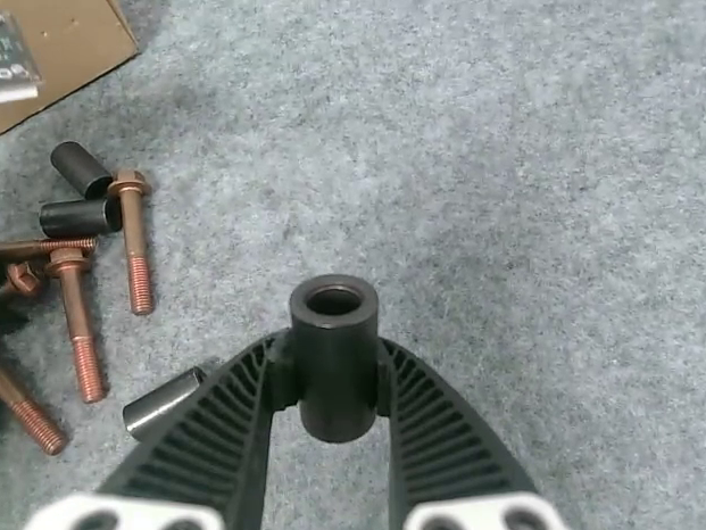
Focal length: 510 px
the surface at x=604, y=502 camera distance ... 0.200 metres.
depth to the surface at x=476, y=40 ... 0.293 metres.
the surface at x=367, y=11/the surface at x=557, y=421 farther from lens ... The surface at x=367, y=11.
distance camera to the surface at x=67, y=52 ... 0.280 metres.
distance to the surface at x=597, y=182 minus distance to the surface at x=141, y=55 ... -0.062 metres.
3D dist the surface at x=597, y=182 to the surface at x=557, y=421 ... 0.118 metres.
